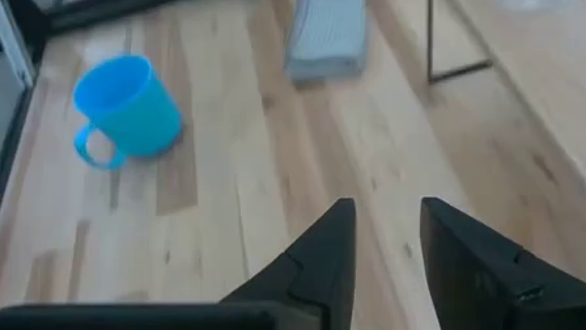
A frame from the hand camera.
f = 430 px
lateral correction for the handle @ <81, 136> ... Left.
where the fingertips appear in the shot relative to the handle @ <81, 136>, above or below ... Below.
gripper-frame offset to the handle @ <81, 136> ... Left 28.0 cm, down 9.2 cm and forward 30.6 cm.
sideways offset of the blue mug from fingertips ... Left 23.3 cm.
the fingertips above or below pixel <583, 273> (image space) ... Above.
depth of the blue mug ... 44.1 cm.
